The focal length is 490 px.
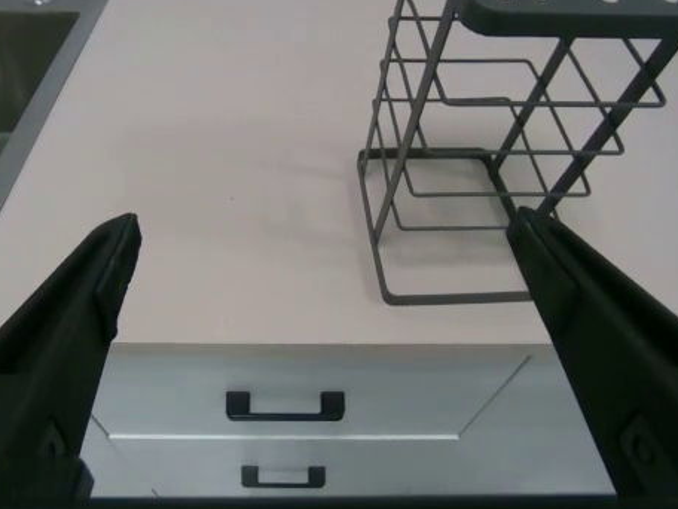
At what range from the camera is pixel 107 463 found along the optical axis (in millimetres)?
558

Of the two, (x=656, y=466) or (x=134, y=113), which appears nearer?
(x=656, y=466)

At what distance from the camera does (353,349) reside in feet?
1.13

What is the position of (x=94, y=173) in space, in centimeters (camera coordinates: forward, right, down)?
(41.8, -22.3, -7.4)

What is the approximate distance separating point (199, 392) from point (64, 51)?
1.402 feet

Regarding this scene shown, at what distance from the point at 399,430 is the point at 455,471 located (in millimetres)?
170

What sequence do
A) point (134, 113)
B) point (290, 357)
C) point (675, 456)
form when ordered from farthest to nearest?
point (134, 113)
point (290, 357)
point (675, 456)

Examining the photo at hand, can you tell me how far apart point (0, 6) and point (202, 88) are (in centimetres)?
34.5

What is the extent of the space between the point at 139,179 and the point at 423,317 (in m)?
0.27

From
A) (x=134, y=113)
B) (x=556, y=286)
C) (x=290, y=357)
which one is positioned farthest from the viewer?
(x=134, y=113)

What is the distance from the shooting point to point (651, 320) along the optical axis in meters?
0.10

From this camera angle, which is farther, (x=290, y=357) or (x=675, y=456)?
(x=290, y=357)

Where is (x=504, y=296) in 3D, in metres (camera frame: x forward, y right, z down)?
(0.371, 0.122, 0.031)

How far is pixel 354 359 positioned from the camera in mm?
350

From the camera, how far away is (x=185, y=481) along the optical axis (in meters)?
0.63

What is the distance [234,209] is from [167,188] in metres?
0.07

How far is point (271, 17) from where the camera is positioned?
0.61 m

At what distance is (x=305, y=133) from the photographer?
476 millimetres

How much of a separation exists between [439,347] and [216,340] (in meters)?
0.16

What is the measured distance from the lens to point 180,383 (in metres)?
0.40

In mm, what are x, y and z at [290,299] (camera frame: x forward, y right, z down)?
(358, -37, 33)

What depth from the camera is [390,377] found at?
1.364 ft

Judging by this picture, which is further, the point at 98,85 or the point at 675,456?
the point at 98,85
